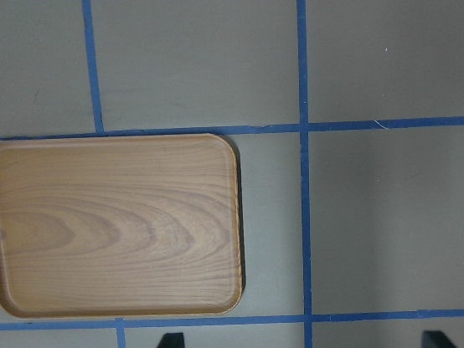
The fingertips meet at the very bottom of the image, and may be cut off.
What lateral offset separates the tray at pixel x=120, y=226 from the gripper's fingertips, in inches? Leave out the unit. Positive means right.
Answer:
-7.9
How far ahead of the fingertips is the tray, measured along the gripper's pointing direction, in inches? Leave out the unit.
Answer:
12.6
